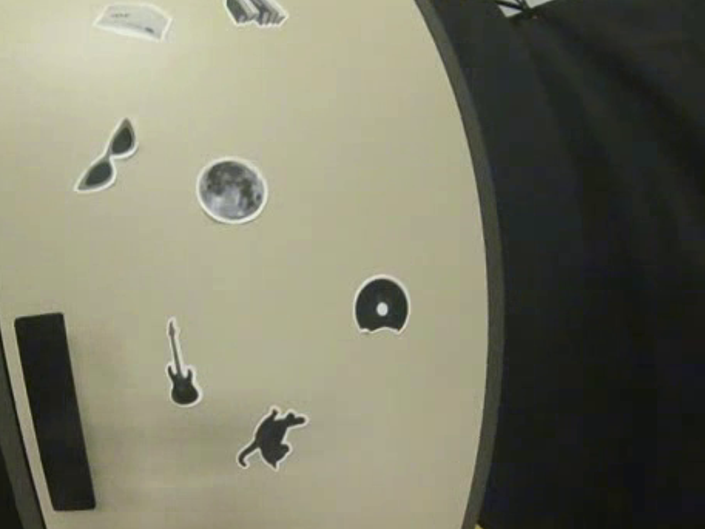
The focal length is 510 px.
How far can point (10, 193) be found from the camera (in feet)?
0.760

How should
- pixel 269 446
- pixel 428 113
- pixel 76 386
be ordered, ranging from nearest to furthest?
pixel 76 386
pixel 269 446
pixel 428 113

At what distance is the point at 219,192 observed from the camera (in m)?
0.278

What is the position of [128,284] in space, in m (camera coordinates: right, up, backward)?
(-0.120, -0.011, -0.255)

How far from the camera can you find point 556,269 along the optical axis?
1.076m

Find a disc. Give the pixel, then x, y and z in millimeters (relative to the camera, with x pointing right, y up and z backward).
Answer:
(381, 304), at (18, -27, -316)

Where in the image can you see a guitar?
(178, 372)

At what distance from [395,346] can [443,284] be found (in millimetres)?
57

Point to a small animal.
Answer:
(270, 438)

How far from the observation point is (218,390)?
0.273 metres

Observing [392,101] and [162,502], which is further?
[392,101]

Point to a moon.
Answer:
[232,190]

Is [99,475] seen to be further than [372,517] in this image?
No

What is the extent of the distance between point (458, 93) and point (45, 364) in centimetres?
35.1

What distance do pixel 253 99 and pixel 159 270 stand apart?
13.3 cm

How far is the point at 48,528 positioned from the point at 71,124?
0.947 ft

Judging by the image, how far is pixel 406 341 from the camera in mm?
322

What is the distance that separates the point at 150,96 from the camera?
266mm

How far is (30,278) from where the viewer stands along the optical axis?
233mm

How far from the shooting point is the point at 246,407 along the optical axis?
0.279 m

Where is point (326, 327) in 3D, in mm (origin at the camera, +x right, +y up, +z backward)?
(-16, -43, -300)
